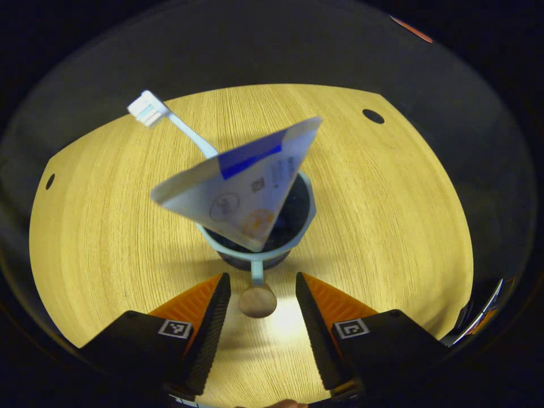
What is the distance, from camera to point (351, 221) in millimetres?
247

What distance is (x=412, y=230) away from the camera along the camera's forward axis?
0.857 ft

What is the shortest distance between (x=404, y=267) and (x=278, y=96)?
0.471 metres

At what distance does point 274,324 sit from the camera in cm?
18.1

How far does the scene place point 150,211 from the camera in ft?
0.771

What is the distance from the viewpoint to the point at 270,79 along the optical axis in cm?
35.4

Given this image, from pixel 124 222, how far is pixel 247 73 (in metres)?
0.438

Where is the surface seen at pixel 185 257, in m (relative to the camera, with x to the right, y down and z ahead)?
(-0.114, 0.081, 0.212)

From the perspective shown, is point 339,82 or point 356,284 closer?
point 356,284

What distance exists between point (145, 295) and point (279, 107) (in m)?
0.459

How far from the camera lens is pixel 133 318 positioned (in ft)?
0.168

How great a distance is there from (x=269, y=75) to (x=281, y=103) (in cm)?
10.5

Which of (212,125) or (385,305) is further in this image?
(212,125)

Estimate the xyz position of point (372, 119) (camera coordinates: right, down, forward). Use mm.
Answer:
(249, -235, 353)

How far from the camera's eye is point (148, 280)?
7.53 inches

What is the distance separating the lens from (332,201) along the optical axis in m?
0.257

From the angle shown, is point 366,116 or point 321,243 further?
point 366,116

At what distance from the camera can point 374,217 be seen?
0.827 feet

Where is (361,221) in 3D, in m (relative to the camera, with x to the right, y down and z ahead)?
(0.135, 0.029, 0.248)

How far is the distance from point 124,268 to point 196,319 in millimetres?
225

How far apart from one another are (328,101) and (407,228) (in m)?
0.363
